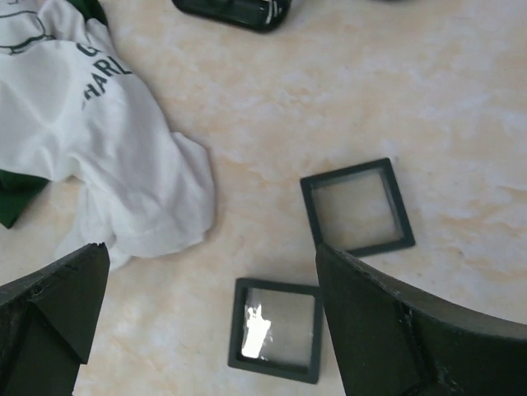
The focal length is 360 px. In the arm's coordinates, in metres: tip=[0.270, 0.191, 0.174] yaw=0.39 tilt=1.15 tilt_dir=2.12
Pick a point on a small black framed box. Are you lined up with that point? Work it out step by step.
Small black framed box: at (275, 348)
Spot straight below the gripper: (275, 272)
Error right in the image: about -0.002 m
Error up in the image: about -0.060 m
Image right, in the arm's axes = (cos(yaw), sin(yaw)) = (cos(0.39), sin(0.39)) = (0.925, 0.380)
Image up, in the arm's axes = (-sin(yaw), cos(yaw)) = (-0.380, 0.925)
Move = error right * image right + error up * image up = -0.002 * (0.925, 0.380) + (-0.060) * (-0.380, 0.925) = (0.021, -0.056) m
Target = tip + move = (0.270, 0.191) + (0.021, -0.056) = (0.291, 0.135) m
Distance to move = sqrt(0.021^2 + (-0.056)^2) = 0.060 m
Lined up (within 0.02 m)? 0.060 >= 0.02, so no
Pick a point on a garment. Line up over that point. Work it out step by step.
Garment: at (59, 117)
Spot straight below the gripper: (275, 272)
Error right in the image: about -0.236 m
Error up in the image: about 0.174 m
Image right, in the arm's axes = (cos(yaw), sin(yaw)) = (cos(0.39), sin(0.39)) = (0.925, 0.380)
Image up, in the arm's axes = (-sin(yaw), cos(yaw)) = (-0.380, 0.925)
Move = error right * image right + error up * image up = -0.236 * (0.925, 0.380) + 0.174 * (-0.380, 0.925) = (-0.284, 0.071) m
Target = tip + move = (0.270, 0.191) + (-0.284, 0.071) = (-0.014, 0.262) m
Distance to move = sqrt((-0.284)^2 + 0.071^2) = 0.293 m
Already lined up (within 0.02 m)? 0.293 >= 0.02, so no
